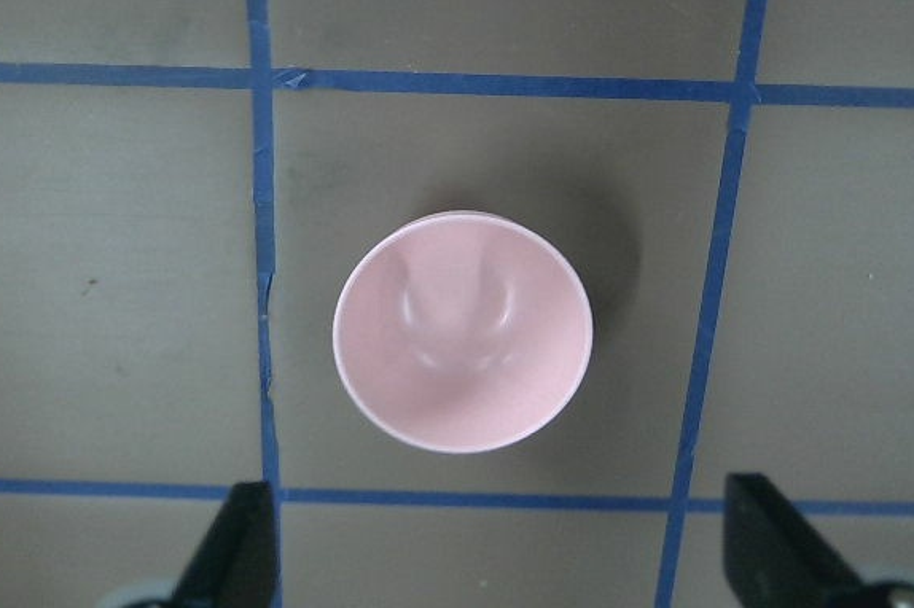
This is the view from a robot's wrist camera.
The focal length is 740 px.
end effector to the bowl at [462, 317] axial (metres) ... 0.23
